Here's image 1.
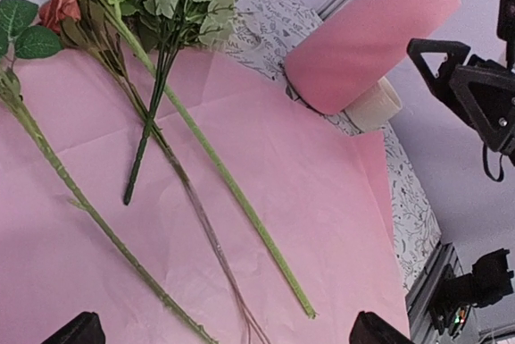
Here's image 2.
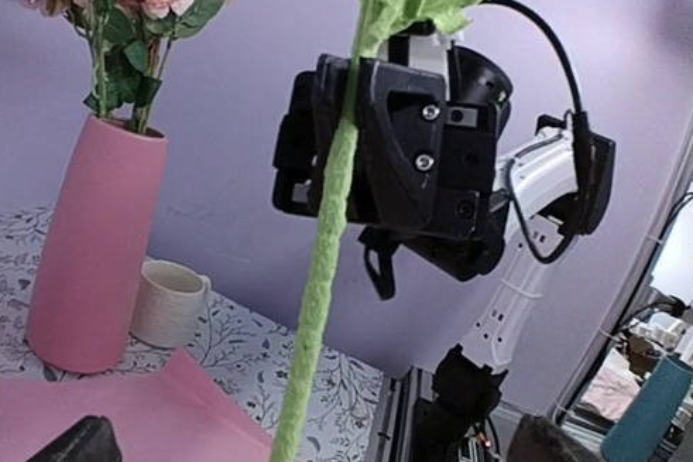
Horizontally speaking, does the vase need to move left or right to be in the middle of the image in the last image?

Right.

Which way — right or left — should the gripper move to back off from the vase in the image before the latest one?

Left.

